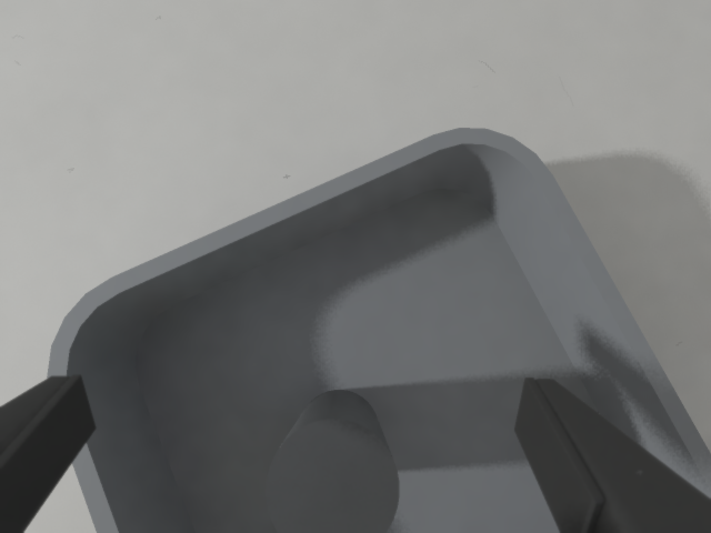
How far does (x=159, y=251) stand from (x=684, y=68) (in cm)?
27.9

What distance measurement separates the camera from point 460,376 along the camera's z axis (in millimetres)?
203

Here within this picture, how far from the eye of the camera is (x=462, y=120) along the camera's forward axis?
0.744 ft

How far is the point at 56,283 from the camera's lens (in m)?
0.21

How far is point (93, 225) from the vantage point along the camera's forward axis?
215 mm

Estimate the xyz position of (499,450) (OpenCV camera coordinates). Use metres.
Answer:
(0.063, 0.080, 0.198)

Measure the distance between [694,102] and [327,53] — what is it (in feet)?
0.62

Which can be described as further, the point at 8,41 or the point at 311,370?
the point at 8,41

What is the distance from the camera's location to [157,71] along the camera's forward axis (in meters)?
0.23

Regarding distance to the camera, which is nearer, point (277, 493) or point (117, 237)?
point (277, 493)

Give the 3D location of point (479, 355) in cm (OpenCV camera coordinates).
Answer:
(5.6, 4.0, 20.5)

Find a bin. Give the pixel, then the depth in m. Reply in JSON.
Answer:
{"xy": [379, 319], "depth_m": 0.207}

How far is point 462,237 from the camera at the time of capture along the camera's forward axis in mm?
214

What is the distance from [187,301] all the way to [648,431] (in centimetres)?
19.5

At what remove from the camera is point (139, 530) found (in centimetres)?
15.5

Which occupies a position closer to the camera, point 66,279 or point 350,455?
point 350,455

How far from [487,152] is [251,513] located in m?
0.18

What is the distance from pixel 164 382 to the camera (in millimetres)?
201
